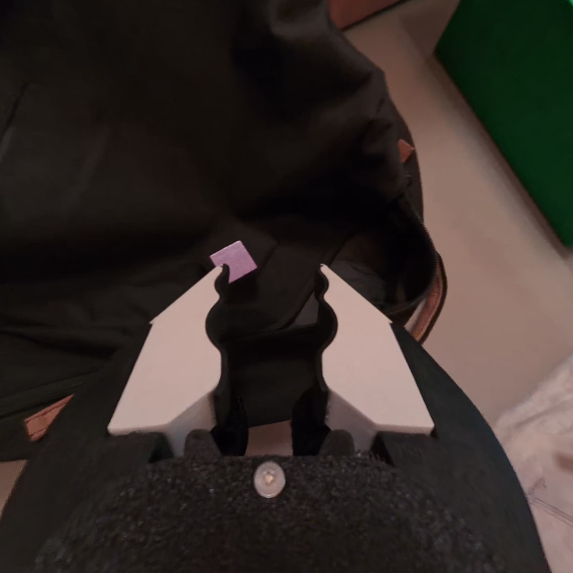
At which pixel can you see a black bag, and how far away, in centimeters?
(148, 114), 15.3 centimeters

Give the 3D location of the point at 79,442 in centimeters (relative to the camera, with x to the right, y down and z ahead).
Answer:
(-4.5, 3.4, 5.6)

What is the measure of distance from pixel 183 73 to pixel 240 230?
100 millimetres

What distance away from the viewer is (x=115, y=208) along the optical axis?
0.153 m

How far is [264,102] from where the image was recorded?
0.539 ft

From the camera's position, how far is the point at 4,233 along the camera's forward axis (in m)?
0.120

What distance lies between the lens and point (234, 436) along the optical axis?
16.6 centimetres

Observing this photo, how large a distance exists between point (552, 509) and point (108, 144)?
0.390 metres

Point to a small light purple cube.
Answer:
(233, 260)

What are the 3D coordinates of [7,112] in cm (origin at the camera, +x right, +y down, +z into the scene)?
(-12.7, -7.9, 11.9)

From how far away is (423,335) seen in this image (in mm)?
238

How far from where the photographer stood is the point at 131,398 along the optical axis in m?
0.066

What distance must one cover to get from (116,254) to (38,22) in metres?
0.108

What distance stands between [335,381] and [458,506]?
3.2 centimetres

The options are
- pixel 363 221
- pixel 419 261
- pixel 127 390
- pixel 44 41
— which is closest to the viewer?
pixel 127 390

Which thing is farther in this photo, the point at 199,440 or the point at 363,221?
the point at 363,221

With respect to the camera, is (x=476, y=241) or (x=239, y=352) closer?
(x=239, y=352)

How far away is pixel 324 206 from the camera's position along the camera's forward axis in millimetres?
209

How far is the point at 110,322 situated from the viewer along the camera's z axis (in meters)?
0.155
